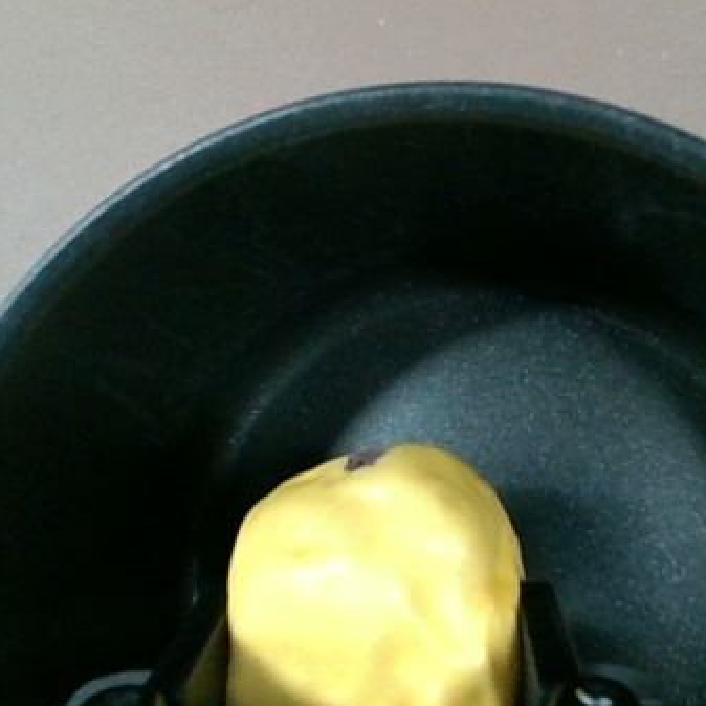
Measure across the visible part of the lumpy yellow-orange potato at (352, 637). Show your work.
Real span ≈ 5.0 cm
Edge pixels: (229, 637), (520, 637)
Apparent span = 520 - 229 = 291 px
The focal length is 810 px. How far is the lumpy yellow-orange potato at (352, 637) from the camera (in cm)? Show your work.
Depth = focal length × real span / apparent span = 810 × 5.0 / 291 = 13.9 cm
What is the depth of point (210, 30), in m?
0.242
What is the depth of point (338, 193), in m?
0.148
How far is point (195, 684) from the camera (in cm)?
12.8
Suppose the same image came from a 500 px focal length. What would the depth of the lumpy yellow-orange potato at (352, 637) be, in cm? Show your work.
Depth = focal length × real span / apparent span = 500 × 5.0 / 291 = 8.6 cm
